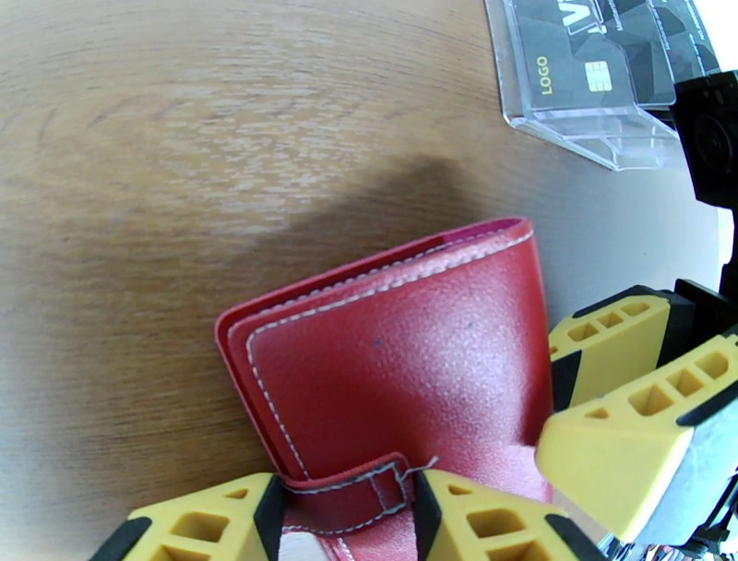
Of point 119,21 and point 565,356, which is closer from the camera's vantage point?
point 119,21

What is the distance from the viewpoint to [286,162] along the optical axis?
8.3cm

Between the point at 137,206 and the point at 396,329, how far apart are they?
0.194ft

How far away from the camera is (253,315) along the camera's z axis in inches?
2.95

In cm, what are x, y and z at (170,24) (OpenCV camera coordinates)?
(-4.3, -6.2, 6.5)

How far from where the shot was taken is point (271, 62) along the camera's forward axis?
7.8cm

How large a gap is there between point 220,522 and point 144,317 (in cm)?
4.7

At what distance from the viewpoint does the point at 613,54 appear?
8.5cm

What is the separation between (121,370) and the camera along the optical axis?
0.071 m

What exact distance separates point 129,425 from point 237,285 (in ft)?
0.136

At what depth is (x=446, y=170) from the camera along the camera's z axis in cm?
10.2

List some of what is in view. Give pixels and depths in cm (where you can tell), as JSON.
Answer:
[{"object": "card holder", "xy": [398, 361], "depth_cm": 7.8}, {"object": "credit cards", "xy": [573, 64], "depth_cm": 9.7}, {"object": "clear slotted stand", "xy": [589, 120]}]

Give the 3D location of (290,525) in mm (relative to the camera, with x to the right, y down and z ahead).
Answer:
(-17, 62, 87)

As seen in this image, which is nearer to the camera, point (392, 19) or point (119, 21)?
point (119, 21)

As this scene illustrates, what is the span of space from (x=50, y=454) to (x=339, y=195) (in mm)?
96

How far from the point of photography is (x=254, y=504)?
0.072 meters

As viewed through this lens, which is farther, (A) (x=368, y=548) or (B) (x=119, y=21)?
(A) (x=368, y=548)

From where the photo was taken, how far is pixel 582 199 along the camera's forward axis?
0.135 m
